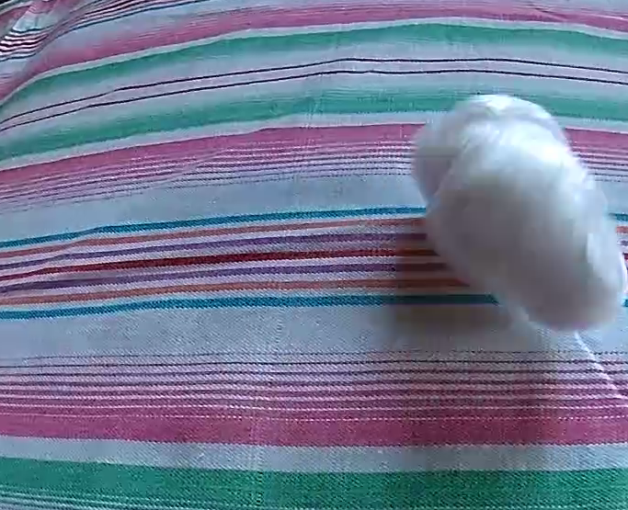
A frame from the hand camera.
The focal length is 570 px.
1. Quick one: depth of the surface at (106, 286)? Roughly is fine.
about 17cm
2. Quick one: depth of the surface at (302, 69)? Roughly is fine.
about 22cm
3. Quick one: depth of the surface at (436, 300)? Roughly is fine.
about 15cm
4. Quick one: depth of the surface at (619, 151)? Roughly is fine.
about 17cm
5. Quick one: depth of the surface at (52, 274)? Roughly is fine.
about 18cm
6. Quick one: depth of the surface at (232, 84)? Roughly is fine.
about 22cm
